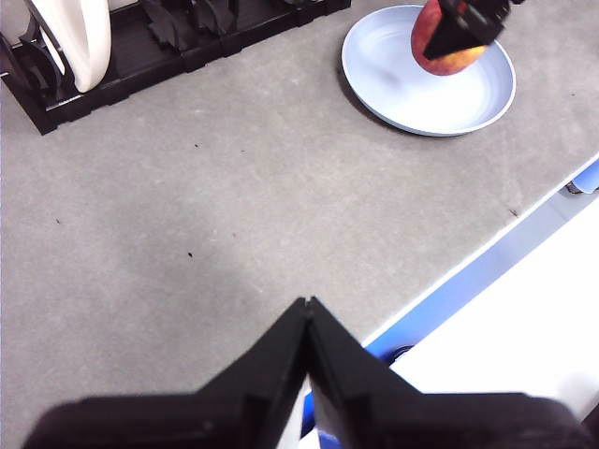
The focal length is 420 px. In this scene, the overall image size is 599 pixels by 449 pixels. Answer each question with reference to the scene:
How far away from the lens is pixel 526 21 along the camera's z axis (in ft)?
1.855

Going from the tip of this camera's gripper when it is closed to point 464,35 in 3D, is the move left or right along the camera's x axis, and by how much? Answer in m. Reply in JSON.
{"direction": "right", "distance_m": 0.137}

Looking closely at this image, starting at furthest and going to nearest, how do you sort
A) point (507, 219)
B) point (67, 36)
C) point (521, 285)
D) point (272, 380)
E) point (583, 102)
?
point (583, 102)
point (521, 285)
point (507, 219)
point (67, 36)
point (272, 380)

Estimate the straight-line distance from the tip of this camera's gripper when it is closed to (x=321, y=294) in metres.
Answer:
0.255

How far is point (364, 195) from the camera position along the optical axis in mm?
425

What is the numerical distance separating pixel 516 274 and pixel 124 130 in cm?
43.5

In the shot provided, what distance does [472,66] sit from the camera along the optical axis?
0.507m

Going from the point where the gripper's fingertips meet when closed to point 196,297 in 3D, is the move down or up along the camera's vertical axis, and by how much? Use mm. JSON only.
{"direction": "down", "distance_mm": 33}

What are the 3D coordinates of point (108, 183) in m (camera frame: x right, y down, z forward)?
(-0.189, -0.039, 0.406)

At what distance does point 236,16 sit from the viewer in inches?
18.74

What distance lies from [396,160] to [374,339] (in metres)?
0.190

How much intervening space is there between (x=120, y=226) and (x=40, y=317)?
9.6 centimetres

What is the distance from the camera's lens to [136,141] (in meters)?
0.431

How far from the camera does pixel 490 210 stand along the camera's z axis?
1.409ft

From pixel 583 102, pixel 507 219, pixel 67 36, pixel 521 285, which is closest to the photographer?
pixel 67 36

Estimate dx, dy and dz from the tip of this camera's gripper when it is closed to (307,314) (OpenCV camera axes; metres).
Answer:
(-0.001, -0.005, -0.009)

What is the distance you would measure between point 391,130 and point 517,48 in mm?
224

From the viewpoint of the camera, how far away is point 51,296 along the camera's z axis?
13.98 inches

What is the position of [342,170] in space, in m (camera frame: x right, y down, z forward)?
(0.037, -0.056, 0.437)

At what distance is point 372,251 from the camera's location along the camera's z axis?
0.399 meters

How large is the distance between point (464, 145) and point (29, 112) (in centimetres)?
43.9

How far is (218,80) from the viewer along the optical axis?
1.566 feet

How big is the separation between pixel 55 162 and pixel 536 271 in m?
0.507

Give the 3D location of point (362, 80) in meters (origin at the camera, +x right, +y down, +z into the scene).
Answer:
(0.064, -0.164, 0.485)

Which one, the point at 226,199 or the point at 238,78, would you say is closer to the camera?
the point at 226,199

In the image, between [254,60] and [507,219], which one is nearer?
[507,219]

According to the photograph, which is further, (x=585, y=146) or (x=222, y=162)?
(x=585, y=146)
